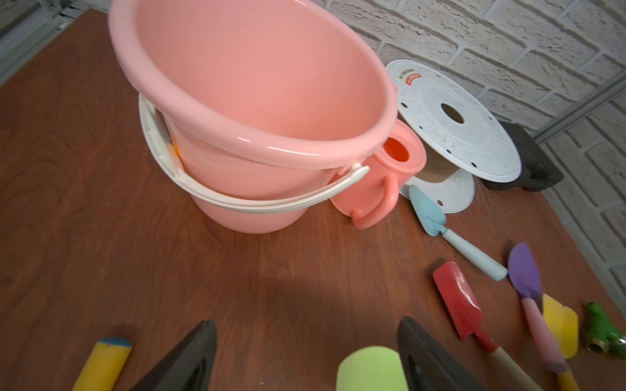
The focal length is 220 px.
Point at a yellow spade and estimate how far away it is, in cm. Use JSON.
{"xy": [559, 315], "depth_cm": 35.9}
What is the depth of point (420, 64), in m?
0.47
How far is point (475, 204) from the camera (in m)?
0.46
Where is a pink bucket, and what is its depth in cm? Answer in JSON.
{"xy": [270, 90], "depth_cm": 28.7}
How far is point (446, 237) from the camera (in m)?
0.38
